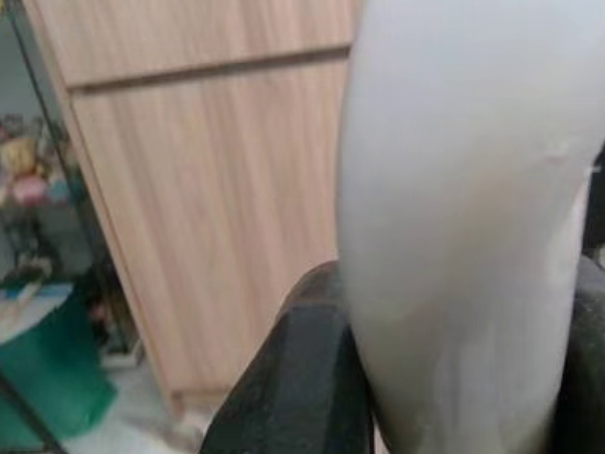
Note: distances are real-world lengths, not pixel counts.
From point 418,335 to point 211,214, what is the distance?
107.6 cm

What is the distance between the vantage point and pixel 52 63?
102.6 centimetres

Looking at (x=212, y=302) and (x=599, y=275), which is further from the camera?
(x=212, y=302)

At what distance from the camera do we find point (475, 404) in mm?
63

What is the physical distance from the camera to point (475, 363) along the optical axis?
0.198ft

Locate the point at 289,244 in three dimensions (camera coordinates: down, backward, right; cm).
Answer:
(3.4, -113.9, -2.3)

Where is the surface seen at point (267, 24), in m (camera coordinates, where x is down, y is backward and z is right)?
(-0.303, -0.981, -0.052)

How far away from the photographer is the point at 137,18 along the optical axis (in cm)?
99.0

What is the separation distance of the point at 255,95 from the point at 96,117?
0.261m

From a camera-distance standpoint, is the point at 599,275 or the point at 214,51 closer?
the point at 599,275

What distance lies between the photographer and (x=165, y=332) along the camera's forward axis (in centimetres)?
123.5

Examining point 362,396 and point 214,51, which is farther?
point 214,51

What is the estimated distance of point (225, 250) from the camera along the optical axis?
115.1 cm

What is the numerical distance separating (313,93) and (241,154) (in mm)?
159

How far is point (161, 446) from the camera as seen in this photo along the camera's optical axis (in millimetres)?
1291

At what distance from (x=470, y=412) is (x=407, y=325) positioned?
1.2 centimetres

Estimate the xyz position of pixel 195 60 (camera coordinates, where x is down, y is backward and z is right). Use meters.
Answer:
(-0.255, -1.012, -0.165)

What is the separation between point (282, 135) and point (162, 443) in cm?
69.0

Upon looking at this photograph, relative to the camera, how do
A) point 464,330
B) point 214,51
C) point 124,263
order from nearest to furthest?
point 464,330 < point 214,51 < point 124,263

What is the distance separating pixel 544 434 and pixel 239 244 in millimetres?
1085

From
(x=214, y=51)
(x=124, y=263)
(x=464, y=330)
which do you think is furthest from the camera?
(x=124, y=263)

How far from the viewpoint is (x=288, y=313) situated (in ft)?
0.241

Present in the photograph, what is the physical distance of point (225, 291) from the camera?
118.9cm
